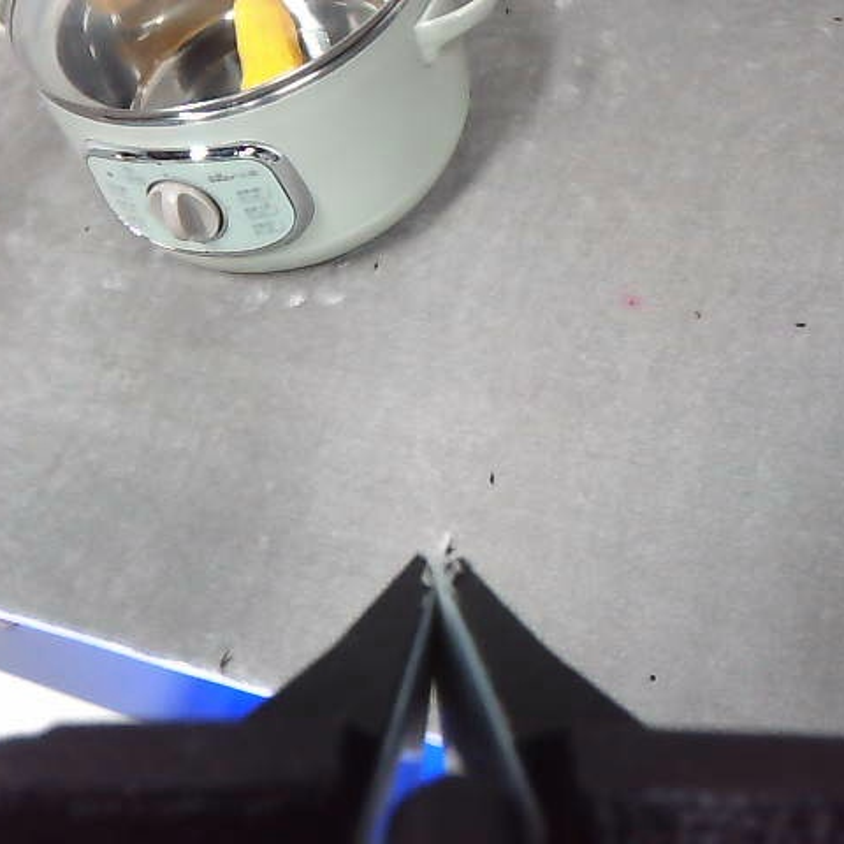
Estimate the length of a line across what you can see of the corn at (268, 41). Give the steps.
Real size: about 3.9 cm
Endpoints: (236, 46), (299, 38)
Size in the image = sqrt((299 - 236)^2 + (46 - 38)^2) = 64 px
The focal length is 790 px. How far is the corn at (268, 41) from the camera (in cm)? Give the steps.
Depth = focal length * real size / size in the image = 790 * 3.9 / 64 = 48.1 cm
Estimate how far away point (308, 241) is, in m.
0.45
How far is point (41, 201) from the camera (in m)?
0.57
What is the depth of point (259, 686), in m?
0.39
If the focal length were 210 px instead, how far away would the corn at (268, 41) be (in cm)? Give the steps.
Depth = focal length * real size / size in the image = 210 * 3.9 / 64 = 12.8 cm
